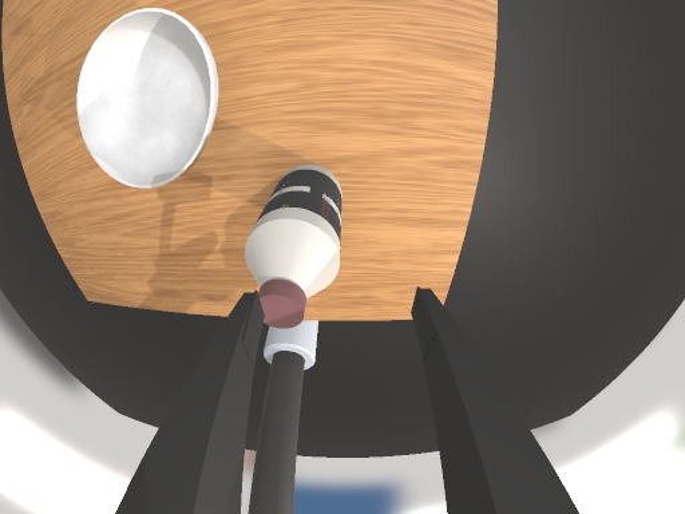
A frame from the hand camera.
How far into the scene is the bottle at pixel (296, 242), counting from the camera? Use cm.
16.8 centimetres.
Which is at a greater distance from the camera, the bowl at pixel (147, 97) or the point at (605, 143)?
The point at (605, 143).
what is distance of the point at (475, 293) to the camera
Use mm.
1242 millimetres.
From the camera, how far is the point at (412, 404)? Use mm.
2069 millimetres.
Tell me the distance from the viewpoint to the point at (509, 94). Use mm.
690 millimetres.
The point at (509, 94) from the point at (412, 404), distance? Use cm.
228.0 centimetres.
